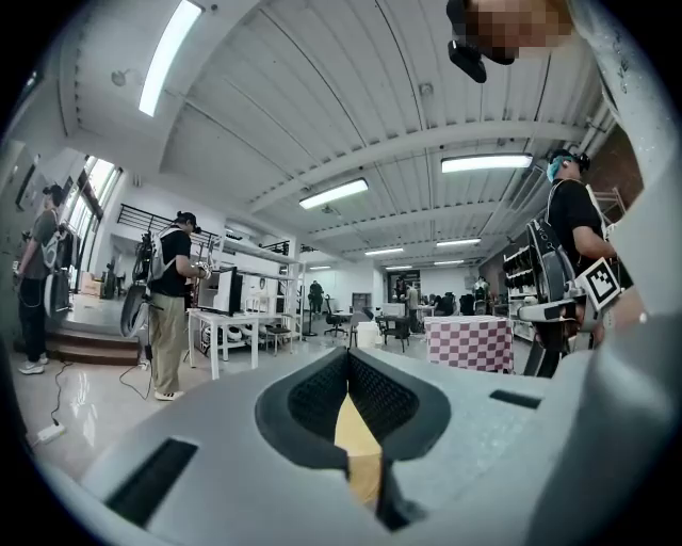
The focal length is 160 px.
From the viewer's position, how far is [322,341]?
342.4 cm

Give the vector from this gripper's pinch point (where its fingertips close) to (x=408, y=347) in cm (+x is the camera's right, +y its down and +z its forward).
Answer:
(130.5, 149.6, 280.1)

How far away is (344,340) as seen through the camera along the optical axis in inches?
141.57

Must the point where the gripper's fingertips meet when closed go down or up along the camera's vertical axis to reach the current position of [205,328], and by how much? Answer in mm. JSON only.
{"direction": "down", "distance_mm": 901}

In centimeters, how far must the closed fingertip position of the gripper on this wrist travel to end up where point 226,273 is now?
173.3

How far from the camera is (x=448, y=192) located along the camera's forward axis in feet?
8.05

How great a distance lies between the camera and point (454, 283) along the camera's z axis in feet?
14.39

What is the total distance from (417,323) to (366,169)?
421.9cm

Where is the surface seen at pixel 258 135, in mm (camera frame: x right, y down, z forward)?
(-1044, -1656, 1510)

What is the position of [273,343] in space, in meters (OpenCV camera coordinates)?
(-1.395, 1.487, 2.913)

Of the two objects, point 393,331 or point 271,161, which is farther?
point 393,331

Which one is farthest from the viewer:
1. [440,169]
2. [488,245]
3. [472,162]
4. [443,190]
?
[488,245]

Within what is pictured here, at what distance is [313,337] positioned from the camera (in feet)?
12.38

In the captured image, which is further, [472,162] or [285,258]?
[285,258]

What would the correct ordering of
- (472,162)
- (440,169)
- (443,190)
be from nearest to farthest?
1. (472,162)
2. (440,169)
3. (443,190)

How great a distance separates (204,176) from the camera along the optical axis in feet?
6.60

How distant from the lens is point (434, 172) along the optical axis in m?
2.04

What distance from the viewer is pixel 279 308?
17.816 ft

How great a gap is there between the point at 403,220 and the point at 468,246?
262.9 centimetres

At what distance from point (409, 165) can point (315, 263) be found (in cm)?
407.8

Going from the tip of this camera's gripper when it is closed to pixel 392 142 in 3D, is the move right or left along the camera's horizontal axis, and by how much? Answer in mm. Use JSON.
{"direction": "right", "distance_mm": 587}

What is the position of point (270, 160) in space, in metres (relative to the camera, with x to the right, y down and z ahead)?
(-1.049, -1.578, 1.943)

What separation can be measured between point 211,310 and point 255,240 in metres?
6.90

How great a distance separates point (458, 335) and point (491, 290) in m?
4.26

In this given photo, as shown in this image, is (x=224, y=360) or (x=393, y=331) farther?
(x=393, y=331)

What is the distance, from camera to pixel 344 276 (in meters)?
5.07

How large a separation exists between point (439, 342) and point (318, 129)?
2589 mm
